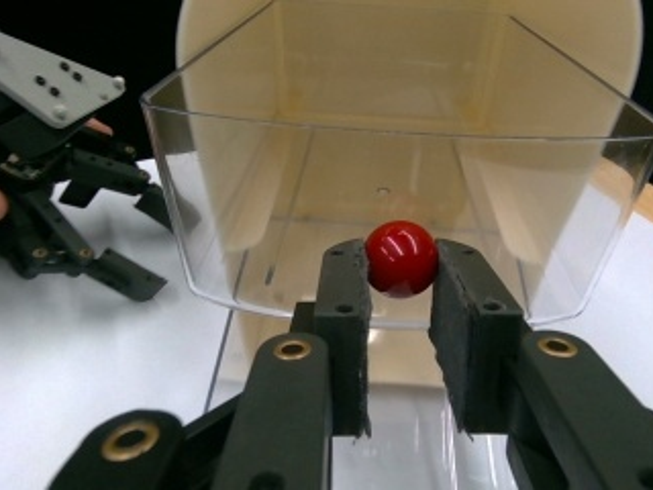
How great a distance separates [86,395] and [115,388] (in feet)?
0.04

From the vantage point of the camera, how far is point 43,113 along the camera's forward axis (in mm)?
219

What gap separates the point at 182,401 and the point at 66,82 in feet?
0.57

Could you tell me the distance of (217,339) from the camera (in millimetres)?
265

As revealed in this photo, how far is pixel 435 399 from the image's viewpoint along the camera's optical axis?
0.23 metres

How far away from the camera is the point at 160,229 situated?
0.34 m

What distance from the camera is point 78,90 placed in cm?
23.8

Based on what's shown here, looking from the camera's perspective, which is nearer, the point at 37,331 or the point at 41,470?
the point at 41,470

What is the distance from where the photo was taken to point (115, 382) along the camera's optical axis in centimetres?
24.4

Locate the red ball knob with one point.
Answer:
(400,256)

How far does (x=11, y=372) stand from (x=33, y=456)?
5.6 cm

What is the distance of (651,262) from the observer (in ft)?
1.03

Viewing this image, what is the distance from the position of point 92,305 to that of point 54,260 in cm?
4.8

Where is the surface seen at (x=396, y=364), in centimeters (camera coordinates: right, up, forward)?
(3.9, -6.5, 24.0)

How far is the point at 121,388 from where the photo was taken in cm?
24.1

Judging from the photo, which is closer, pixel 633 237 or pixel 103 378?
pixel 103 378

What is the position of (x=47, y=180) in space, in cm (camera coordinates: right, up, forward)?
(-15.9, 3.7, 26.8)

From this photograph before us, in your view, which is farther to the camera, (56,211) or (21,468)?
(56,211)
